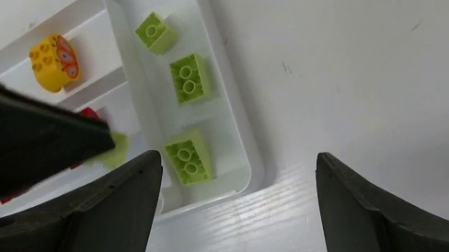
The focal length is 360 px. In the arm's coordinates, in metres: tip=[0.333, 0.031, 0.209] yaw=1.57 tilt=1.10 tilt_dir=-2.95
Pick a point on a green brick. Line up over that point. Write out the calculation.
Green brick: at (186, 149)
Spot straight below the gripper: (321, 174)
Error right in the picture ≈ -0.120 m
Error up in the picture ≈ 0.023 m
Picture right, in the arm's axes = (cos(yaw), sin(yaw)) = (cos(1.57), sin(1.57)) = (0.001, 1.000)
Picture up, in the arm's axes = (-sin(yaw), cos(yaw)) = (-1.000, 0.001)
Move = error right × picture right + error up × picture up = -0.120 × (0.001, 1.000) + 0.023 × (-1.000, 0.001) = (-0.023, -0.120) m
New position = tip + move = (0.333, 0.031) + (-0.023, -0.120) = (0.310, -0.089) m
Distance to move = √((-0.023)² + (-0.120)²) = 0.122 m
Lined up before the move (within 0.02 m)? 0.122 ≥ 0.02, so no
